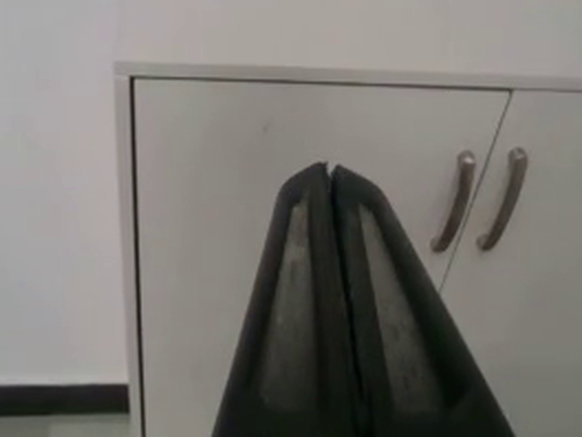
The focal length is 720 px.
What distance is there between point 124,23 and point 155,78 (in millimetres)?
59

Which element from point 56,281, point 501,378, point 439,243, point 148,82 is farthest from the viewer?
point 56,281

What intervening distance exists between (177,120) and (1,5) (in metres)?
0.365

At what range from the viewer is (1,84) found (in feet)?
2.491

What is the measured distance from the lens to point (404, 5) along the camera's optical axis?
547 mm

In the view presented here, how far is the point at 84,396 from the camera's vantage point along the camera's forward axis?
1.112 m

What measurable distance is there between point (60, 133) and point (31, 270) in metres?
0.223

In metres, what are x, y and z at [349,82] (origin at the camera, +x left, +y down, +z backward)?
(-0.037, -0.087, -0.466)

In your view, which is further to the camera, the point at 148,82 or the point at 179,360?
the point at 179,360

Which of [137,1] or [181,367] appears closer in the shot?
[137,1]

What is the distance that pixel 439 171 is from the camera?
527 millimetres

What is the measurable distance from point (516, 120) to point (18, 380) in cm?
86.3

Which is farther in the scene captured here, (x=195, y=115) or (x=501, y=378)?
(x=501, y=378)

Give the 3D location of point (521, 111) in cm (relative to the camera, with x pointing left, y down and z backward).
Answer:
(-15.9, -7.4, -50.4)

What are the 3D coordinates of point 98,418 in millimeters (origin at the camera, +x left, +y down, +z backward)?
(309, 318, -1142)

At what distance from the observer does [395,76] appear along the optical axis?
46.8cm

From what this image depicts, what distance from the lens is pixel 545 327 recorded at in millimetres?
681

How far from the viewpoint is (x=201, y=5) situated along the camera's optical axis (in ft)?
1.653

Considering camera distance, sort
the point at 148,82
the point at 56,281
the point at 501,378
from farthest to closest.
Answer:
the point at 56,281 > the point at 501,378 > the point at 148,82

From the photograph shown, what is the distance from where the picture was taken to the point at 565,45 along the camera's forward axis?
529mm

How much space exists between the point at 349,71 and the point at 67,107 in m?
0.434

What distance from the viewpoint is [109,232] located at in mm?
906

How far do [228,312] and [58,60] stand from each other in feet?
1.152
